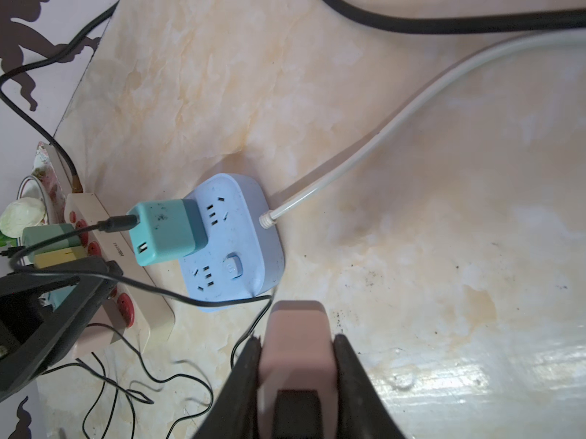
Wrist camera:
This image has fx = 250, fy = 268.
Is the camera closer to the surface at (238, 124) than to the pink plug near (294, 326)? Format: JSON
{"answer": false}
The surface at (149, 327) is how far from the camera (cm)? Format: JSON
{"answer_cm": 27.4}
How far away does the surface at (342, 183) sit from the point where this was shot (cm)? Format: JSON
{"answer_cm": 17.8}
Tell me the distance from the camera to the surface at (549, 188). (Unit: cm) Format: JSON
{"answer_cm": 12.1}
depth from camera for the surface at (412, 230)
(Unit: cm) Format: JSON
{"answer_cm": 15.5}
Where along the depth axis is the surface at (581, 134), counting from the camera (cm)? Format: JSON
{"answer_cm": 11.3}
